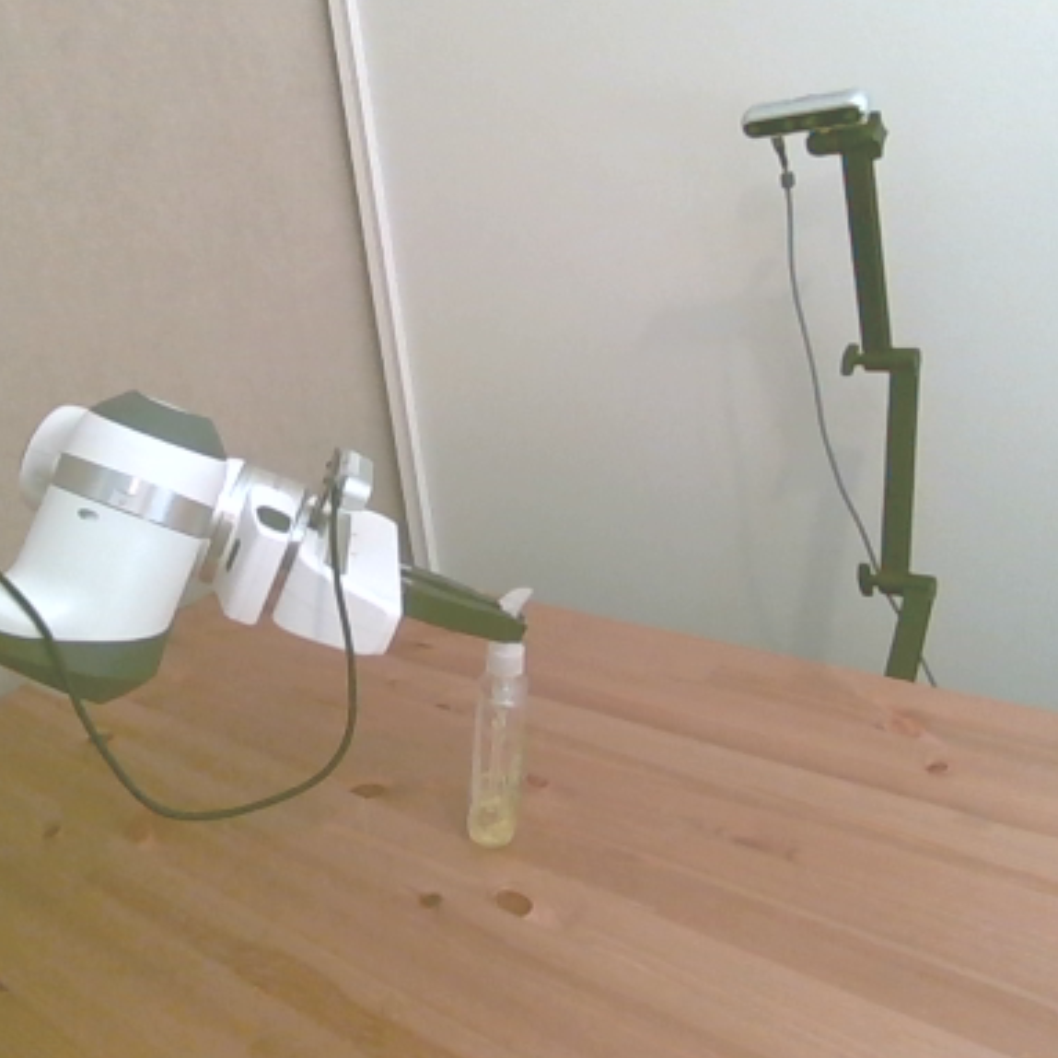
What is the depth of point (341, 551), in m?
0.741
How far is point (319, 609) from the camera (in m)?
0.666
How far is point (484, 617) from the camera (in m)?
0.765
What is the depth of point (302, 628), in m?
0.669
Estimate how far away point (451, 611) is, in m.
0.758
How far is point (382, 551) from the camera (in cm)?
76.7
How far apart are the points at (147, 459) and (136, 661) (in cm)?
11.5
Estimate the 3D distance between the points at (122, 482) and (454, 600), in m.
0.252
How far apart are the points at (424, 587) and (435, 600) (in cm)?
1.2
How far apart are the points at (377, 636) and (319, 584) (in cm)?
4.9
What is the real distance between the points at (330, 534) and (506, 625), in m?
0.141
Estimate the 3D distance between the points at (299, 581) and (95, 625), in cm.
12.3
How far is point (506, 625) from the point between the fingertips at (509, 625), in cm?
1.0
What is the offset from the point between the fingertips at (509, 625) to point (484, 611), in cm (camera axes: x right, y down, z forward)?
-1.8, -1.3, -1.7
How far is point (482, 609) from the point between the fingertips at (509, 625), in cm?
3.1
